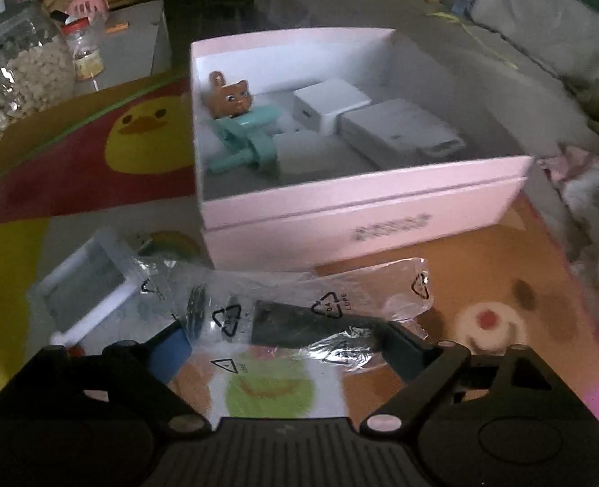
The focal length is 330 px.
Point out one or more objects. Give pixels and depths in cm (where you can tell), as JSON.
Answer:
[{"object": "jar", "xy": [7, 77]}, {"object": "bag", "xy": [326, 297], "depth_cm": 12.1}, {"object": "pink box", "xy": [371, 203], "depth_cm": 16.1}]

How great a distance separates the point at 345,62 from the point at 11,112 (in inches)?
20.69

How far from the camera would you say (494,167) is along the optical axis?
0.539ft

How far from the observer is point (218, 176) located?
0.224 meters

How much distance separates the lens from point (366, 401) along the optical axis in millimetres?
154

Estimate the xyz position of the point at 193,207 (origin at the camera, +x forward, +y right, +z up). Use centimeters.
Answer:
(22.0, -7.2, 2.4)

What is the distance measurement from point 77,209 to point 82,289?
0.079m

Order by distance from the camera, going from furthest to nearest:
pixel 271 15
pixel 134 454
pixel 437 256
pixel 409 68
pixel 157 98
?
pixel 271 15
pixel 157 98
pixel 409 68
pixel 437 256
pixel 134 454

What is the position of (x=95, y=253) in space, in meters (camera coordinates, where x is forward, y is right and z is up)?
(0.183, -0.128, -0.006)

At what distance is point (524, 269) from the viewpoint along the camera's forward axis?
0.647 ft

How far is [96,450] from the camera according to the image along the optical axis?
1.67 inches

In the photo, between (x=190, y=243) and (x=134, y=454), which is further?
(x=190, y=243)

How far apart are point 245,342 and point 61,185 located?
0.758 feet

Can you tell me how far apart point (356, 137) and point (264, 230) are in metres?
0.130

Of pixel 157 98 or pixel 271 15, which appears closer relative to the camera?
pixel 157 98

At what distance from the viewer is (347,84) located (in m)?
0.272

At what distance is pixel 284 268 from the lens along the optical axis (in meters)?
0.189

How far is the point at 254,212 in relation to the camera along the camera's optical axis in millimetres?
146
